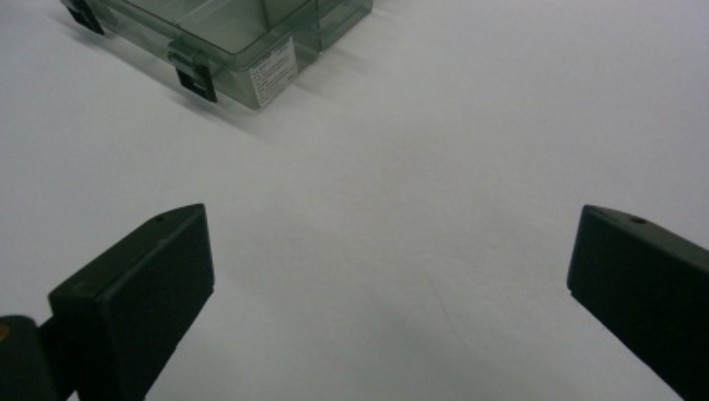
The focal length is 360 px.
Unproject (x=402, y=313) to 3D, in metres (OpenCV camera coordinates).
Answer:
(0.021, 0.049, 0.156)

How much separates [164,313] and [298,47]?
0.594ft

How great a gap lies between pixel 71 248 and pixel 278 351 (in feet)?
0.39

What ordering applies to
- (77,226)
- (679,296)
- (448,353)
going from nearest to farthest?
1. (679,296)
2. (448,353)
3. (77,226)

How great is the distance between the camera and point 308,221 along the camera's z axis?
0.592 ft

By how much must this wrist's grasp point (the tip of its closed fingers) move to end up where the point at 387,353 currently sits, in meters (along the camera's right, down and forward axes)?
(0.005, 0.056, 0.036)

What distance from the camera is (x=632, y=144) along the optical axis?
199mm

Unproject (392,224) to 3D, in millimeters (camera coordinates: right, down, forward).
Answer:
(19, 12, 178)

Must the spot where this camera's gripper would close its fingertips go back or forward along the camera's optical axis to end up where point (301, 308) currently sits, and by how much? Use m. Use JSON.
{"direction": "forward", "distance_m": 0.046}

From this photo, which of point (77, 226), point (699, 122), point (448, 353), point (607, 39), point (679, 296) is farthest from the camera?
point (607, 39)

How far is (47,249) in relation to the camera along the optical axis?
17.7 cm

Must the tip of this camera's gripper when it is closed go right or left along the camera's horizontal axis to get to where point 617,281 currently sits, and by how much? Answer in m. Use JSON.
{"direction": "right", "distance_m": 0.048}

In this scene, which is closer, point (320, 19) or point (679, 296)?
point (679, 296)

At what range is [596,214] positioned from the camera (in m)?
0.08

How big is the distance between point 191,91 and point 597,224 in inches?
8.51

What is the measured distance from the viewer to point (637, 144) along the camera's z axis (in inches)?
7.81

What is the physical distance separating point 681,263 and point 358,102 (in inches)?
7.04

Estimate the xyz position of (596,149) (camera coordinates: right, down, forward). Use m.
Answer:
(0.133, -0.028, 0.198)

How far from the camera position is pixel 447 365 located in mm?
146

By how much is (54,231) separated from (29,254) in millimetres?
14

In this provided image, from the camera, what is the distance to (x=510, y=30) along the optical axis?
0.820 ft

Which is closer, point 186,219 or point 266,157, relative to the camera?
point 186,219

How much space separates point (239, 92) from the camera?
0.20m

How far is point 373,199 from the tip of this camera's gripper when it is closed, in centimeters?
7.4

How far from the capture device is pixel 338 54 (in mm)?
242

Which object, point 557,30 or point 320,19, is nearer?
point 320,19
